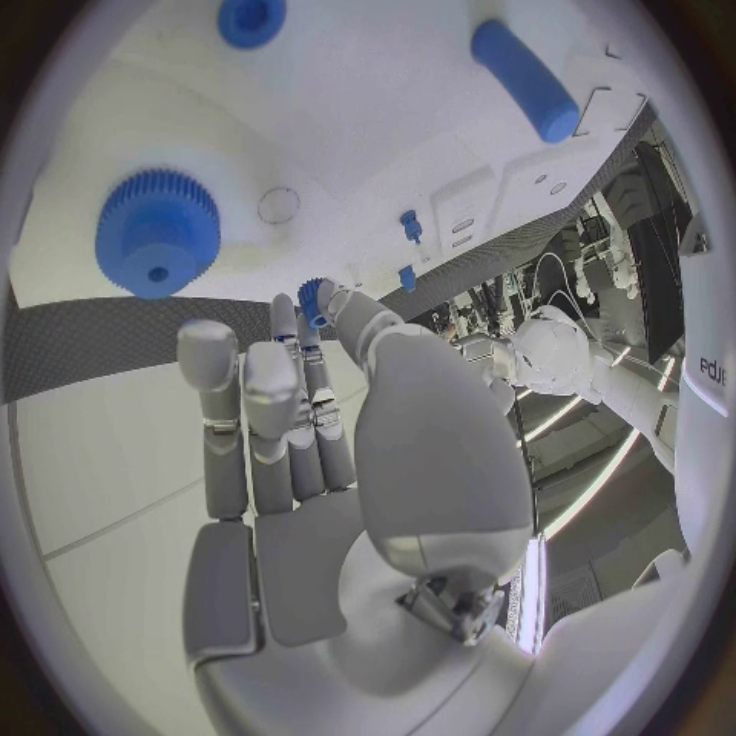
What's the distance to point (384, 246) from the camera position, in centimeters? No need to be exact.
18 centimeters
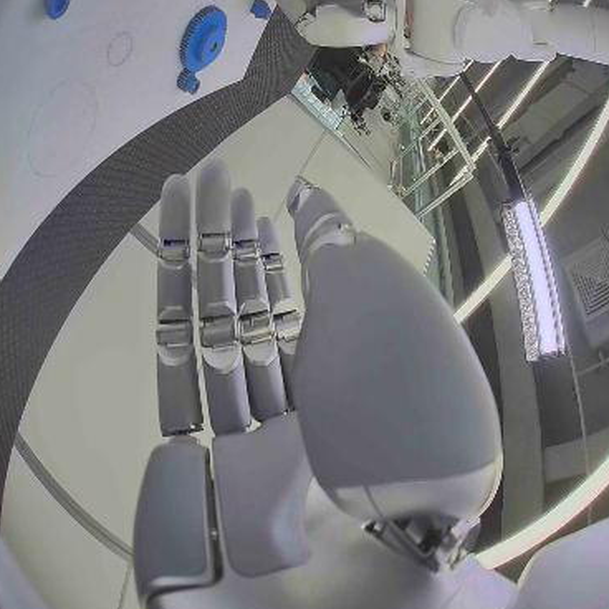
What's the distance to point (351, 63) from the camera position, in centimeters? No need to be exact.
125 centimeters
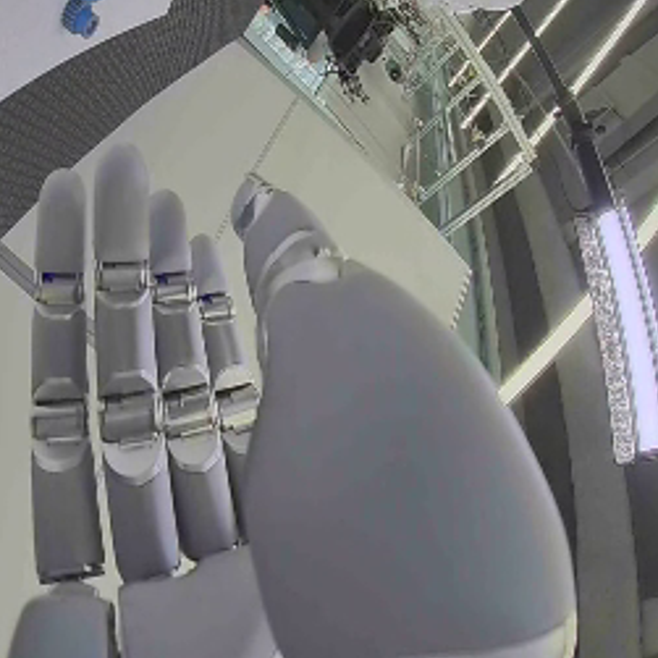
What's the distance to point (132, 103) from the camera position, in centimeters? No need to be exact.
37 centimeters
